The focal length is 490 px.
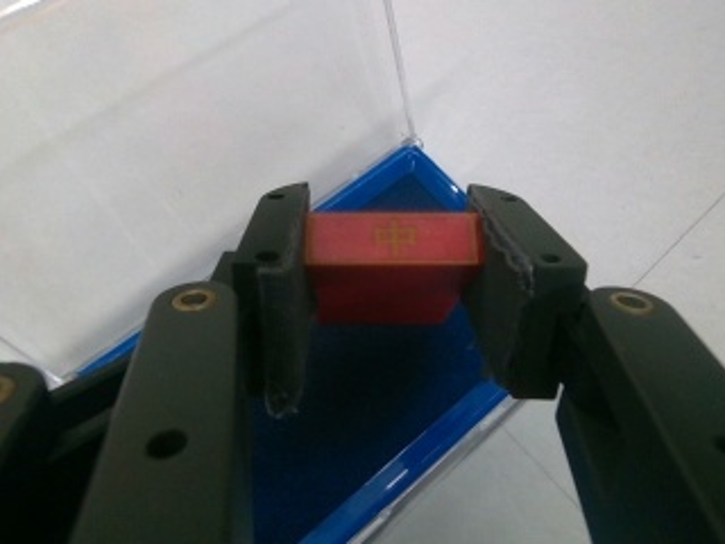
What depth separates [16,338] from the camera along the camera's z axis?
0.524 feet

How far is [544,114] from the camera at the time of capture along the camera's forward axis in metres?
0.197

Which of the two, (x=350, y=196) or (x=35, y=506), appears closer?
(x=35, y=506)

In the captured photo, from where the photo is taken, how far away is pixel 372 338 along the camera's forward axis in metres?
0.146

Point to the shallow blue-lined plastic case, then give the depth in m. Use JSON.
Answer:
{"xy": [406, 384], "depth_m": 0.140}

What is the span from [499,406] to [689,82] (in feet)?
0.540

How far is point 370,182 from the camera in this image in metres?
0.163

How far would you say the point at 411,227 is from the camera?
10.1 cm

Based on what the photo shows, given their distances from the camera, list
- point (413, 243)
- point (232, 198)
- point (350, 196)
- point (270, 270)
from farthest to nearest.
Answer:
point (232, 198) → point (350, 196) → point (413, 243) → point (270, 270)

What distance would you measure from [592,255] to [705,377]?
4.66 inches

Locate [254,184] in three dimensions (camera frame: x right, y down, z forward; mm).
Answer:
(-41, -33, 184)

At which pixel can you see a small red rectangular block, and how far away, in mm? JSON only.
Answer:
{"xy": [393, 257], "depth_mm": 98}

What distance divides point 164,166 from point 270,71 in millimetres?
61

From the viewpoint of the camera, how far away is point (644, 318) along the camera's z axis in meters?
0.074

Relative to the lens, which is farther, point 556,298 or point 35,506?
point 556,298

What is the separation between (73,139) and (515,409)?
7.56 inches

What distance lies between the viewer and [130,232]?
17.6 cm

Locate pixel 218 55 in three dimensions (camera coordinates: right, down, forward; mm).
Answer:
(-62, -93, 209)

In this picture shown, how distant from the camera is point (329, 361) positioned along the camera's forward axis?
0.469 feet
